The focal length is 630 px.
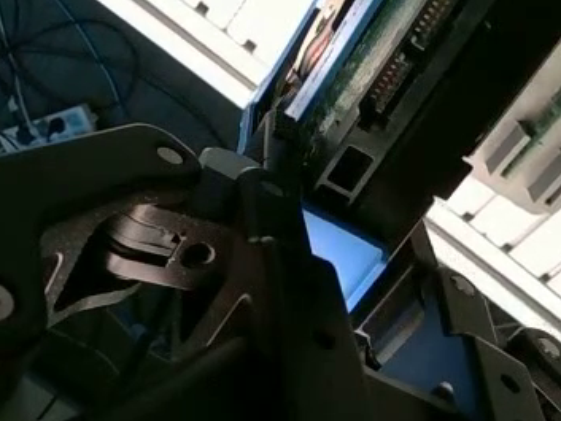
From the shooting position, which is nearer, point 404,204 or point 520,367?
point 520,367

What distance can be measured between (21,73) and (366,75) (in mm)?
1385

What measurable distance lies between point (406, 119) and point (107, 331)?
1643 mm

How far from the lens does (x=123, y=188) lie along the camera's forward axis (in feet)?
0.332

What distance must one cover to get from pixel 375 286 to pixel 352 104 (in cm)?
4.0

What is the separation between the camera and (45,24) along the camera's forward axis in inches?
51.35

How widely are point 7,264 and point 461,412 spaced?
6.8cm

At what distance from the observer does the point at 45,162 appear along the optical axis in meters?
0.095

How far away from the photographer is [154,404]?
0.072 m

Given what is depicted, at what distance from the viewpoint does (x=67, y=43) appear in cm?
131.7

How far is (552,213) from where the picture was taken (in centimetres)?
45.1

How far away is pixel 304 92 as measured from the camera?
0.164 metres

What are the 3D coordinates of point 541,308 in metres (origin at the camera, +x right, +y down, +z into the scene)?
(0.204, 0.077, 0.492)

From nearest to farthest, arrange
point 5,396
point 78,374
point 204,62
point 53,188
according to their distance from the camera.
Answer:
point 5,396 < point 53,188 < point 204,62 < point 78,374

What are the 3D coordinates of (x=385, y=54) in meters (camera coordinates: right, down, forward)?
(0.021, -0.031, 0.125)

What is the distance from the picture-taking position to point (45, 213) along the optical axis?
0.281ft

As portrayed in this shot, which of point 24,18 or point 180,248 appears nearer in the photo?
point 180,248

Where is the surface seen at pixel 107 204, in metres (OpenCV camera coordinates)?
(-0.027, -0.001, 0.097)

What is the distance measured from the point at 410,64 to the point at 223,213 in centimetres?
4.7

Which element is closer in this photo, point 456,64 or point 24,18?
point 456,64

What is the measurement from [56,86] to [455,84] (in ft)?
4.487

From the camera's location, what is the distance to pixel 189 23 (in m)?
0.428

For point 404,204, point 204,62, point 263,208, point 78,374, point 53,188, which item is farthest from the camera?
point 78,374
